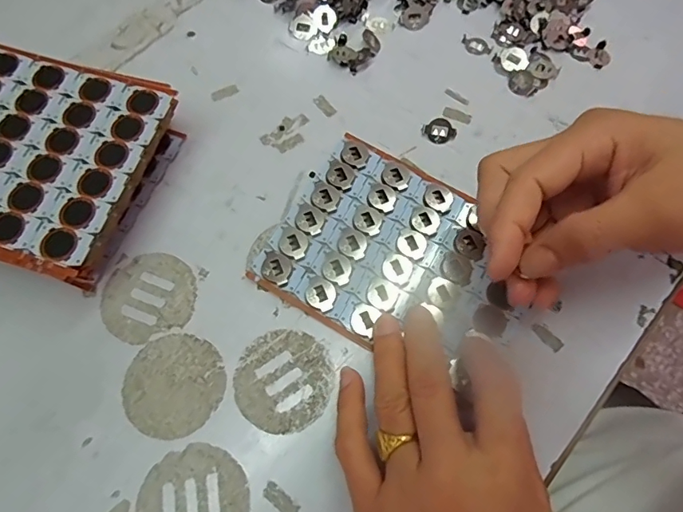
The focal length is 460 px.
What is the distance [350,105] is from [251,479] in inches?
9.45

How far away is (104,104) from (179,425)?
182 mm

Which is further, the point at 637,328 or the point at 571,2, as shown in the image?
the point at 571,2

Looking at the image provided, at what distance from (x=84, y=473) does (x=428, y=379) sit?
17.9cm

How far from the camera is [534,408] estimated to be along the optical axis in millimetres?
252

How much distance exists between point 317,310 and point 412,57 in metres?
0.200

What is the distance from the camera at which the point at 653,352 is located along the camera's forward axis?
3.439 feet

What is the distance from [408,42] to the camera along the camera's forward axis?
1.116 feet

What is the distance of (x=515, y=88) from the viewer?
1.073 feet

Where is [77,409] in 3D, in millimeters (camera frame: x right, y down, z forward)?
(-141, 82, 248)

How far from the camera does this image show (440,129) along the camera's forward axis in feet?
1.016

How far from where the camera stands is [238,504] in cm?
23.2

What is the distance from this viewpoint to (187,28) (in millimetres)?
347

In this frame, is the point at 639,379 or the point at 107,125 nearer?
the point at 107,125

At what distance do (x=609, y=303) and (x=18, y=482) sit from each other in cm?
33.4

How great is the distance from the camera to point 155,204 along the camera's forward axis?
0.957ft

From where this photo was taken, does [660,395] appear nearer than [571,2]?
No

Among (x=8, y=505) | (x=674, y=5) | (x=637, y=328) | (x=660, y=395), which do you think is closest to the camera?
(x=8, y=505)

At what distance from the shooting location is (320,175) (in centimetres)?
29.7

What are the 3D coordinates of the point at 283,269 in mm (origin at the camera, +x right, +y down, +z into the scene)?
(-34, 8, 270)

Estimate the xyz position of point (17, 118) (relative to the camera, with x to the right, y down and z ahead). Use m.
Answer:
(-0.182, -0.077, 0.260)

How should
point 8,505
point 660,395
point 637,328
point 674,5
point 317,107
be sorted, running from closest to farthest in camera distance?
1. point 8,505
2. point 637,328
3. point 317,107
4. point 674,5
5. point 660,395

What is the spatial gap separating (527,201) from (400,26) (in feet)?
0.673
